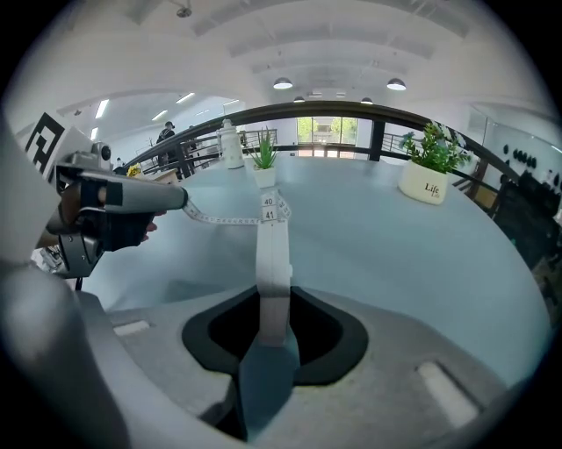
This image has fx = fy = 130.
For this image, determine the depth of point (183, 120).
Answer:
Roughly 3.75 m.
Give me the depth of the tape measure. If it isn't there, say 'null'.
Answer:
Approximately 0.09 m.
